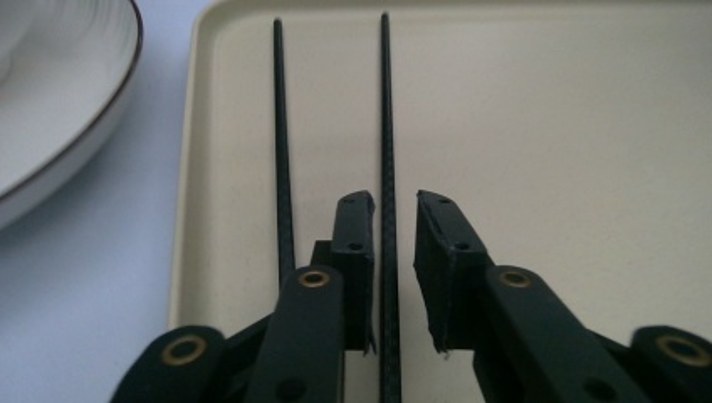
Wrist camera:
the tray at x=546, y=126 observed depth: 171 mm.
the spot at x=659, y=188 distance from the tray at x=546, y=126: 52 mm.
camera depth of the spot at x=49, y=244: 118 mm.
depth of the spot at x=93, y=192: 131 mm.
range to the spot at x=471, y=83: 184 mm.
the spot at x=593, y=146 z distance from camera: 166 mm.
